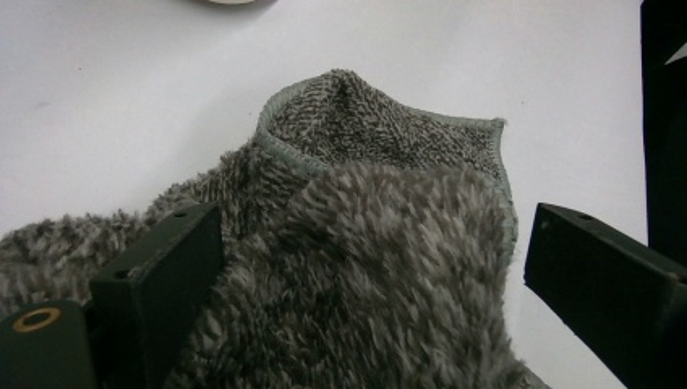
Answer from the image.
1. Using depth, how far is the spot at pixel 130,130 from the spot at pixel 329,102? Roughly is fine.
around 0.08 metres
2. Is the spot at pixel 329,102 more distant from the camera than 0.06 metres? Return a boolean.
true
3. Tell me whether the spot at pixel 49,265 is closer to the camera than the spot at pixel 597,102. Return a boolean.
true
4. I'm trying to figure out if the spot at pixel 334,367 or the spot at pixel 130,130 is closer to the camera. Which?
the spot at pixel 334,367
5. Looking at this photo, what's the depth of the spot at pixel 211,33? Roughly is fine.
around 0.17 metres
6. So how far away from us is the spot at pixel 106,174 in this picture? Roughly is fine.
around 0.13 metres
